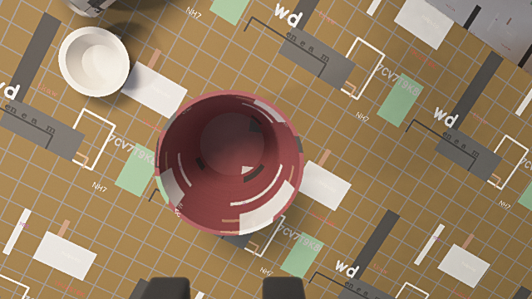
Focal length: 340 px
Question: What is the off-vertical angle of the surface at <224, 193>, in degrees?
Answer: 12 degrees

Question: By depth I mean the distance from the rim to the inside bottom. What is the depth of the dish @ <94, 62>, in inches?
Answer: 0.5 inches

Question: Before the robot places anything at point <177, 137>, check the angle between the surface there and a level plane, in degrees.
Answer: 79 degrees

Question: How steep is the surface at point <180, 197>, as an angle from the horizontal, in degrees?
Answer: 81 degrees

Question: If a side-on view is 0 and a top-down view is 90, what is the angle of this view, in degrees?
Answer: 79 degrees

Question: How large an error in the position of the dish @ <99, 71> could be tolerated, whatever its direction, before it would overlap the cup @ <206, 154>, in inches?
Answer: 2.5 inches

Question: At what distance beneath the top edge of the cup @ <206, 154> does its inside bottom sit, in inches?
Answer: 3.2 inches

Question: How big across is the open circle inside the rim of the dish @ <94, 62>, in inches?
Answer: 1.7 inches

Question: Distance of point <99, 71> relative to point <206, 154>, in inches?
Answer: 4.3 inches

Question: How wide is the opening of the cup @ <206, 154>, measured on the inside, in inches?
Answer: 3.4 inches

